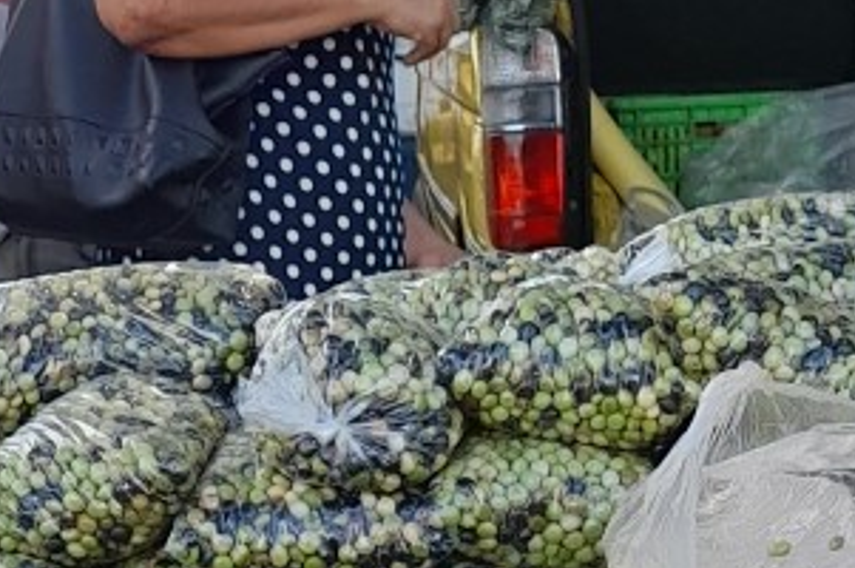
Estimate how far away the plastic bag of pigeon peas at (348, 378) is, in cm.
193.3
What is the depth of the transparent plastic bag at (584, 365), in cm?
196.2
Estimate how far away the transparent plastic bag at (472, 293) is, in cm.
219.5
